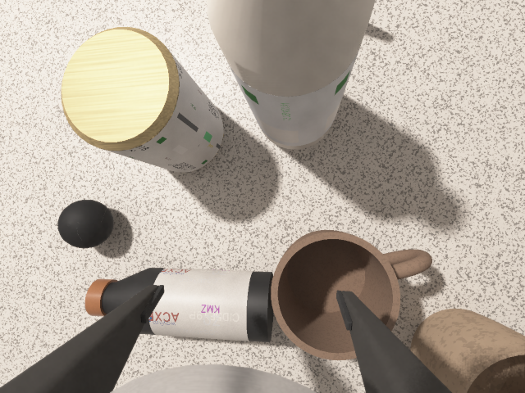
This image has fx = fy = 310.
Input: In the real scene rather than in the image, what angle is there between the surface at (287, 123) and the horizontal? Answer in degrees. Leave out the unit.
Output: 90
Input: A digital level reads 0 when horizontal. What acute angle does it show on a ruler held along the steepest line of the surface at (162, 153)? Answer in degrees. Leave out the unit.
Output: 90
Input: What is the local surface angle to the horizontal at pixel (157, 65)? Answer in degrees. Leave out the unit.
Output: 0
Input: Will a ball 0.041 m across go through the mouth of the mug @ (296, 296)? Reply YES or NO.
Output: YES.
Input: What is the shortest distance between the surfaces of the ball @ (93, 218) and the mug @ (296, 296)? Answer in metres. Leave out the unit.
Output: 0.152
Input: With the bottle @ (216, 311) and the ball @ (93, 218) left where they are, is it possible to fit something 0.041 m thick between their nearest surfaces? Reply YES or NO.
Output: NO.
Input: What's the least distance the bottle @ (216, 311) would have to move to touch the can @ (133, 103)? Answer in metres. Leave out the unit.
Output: 0.083
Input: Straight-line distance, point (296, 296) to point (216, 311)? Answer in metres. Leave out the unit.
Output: 0.074
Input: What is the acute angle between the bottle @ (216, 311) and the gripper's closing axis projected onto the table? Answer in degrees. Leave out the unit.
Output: 1
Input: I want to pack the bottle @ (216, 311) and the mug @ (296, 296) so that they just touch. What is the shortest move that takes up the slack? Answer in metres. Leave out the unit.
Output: 0.005
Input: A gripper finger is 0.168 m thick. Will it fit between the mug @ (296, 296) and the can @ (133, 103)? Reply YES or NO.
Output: NO.
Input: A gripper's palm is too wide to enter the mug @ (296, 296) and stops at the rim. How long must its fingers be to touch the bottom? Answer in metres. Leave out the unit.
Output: 0.068
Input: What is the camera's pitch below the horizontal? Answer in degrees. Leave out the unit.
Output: 82
